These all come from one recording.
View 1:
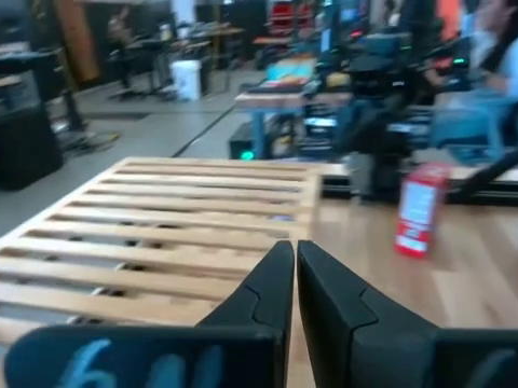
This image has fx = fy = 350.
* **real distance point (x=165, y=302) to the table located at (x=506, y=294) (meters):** 0.43
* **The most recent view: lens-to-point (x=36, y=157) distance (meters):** 3.19
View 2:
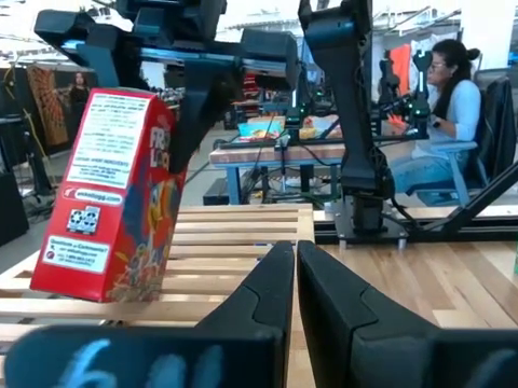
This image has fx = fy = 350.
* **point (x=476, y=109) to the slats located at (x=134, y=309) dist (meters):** 2.05
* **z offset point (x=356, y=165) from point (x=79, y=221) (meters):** 0.41
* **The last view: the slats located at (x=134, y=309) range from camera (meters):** 0.23
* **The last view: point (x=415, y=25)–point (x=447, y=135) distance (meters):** 3.16
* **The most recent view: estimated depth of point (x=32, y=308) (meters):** 0.23
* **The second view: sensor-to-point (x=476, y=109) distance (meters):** 1.79
